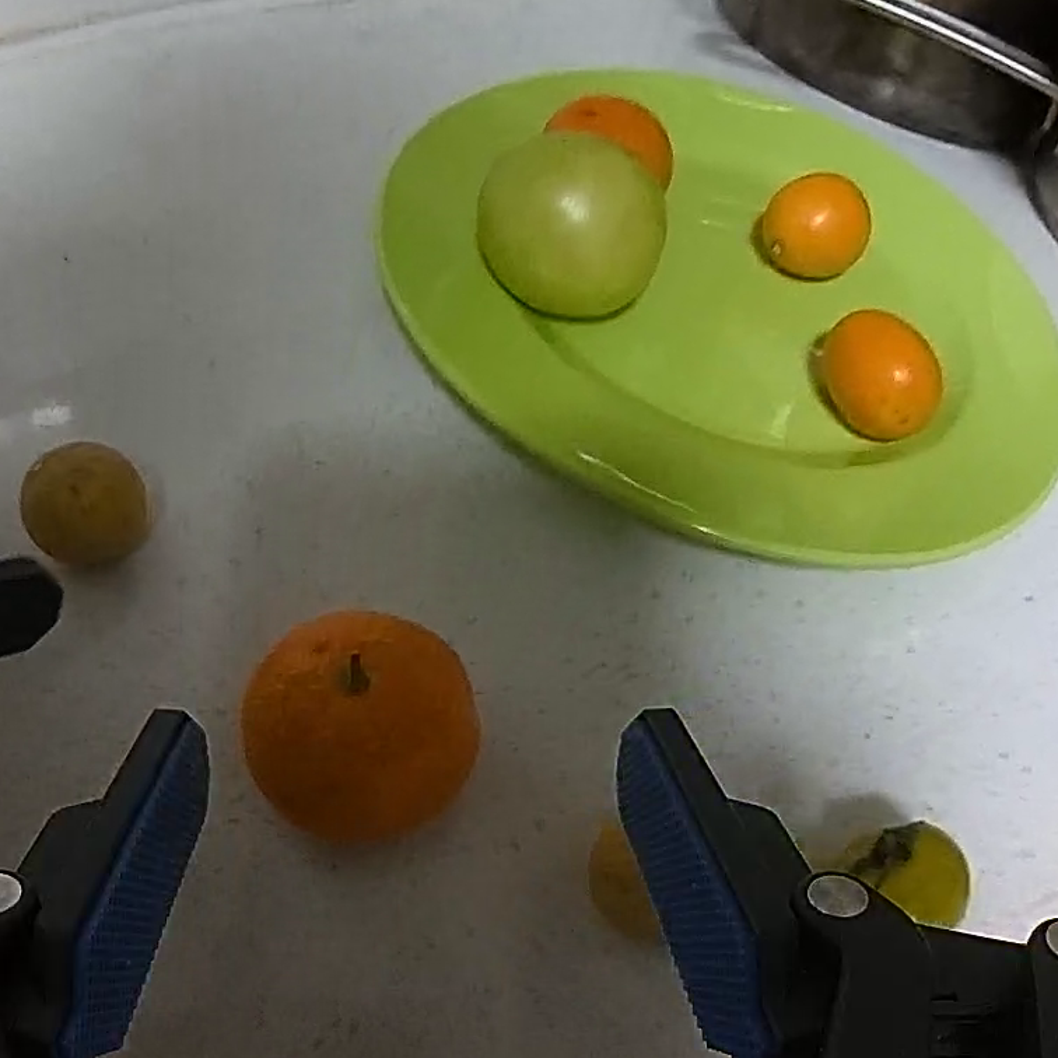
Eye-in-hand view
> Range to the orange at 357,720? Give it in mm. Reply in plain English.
About 130 millimeters.
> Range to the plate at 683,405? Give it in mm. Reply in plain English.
About 213 millimeters.
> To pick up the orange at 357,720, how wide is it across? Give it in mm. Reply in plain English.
Looks like 39 millimeters.
